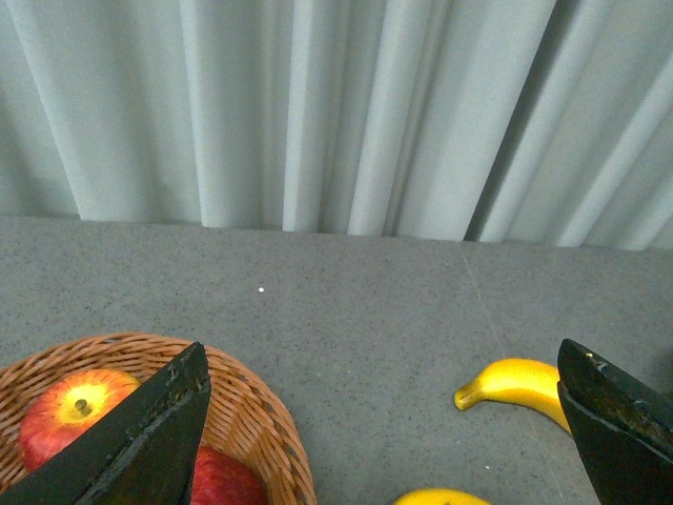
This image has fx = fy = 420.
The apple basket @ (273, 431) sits 10.3 in from the camera.
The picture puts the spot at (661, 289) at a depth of 21.5 in.
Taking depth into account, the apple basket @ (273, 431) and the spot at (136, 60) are 15.1 in apart.
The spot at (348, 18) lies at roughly 16.2 in from the camera.
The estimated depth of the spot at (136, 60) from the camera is 16.6 in.
